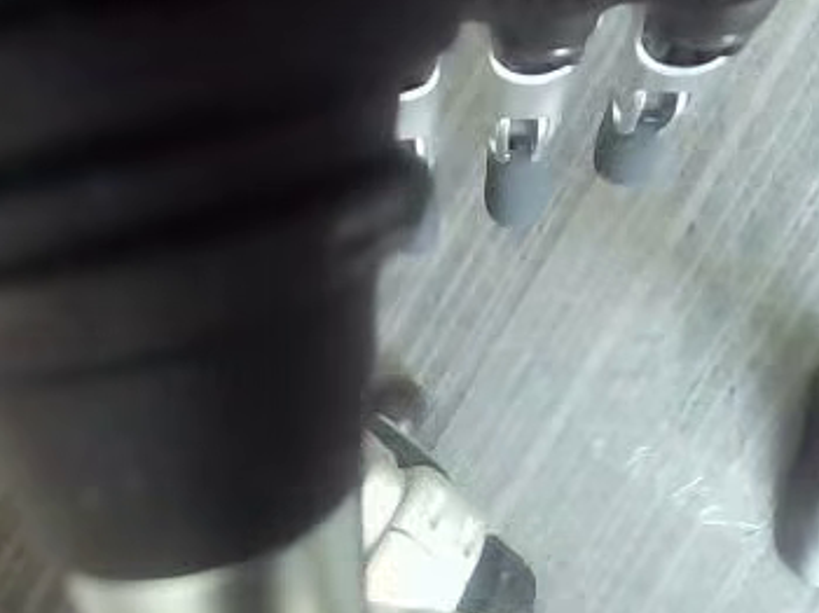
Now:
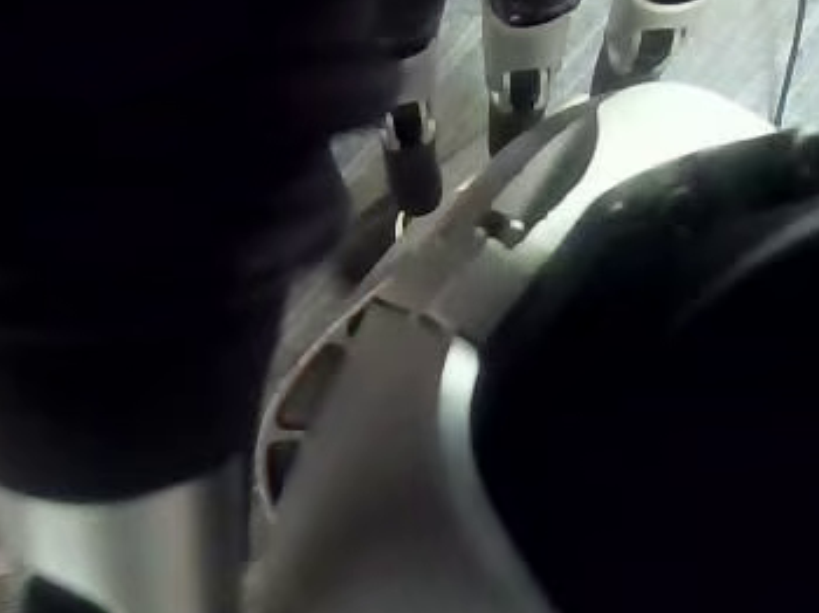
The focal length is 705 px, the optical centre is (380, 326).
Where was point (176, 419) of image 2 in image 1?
on the gripper
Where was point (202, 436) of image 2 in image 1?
on the gripper
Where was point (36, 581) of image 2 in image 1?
on the gripper
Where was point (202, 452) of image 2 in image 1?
on the gripper
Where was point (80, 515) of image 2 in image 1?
on the gripper
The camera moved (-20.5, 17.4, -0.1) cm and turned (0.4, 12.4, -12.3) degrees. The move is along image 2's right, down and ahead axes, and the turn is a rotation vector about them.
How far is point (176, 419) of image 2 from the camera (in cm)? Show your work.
Same point in image 1: it moves with the camera, so can't triangulate
Estimated depth ≈ 6.3 cm
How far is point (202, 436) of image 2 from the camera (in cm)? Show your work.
Same point in image 1: it moves with the camera, so can't triangulate
Estimated depth ≈ 6.5 cm
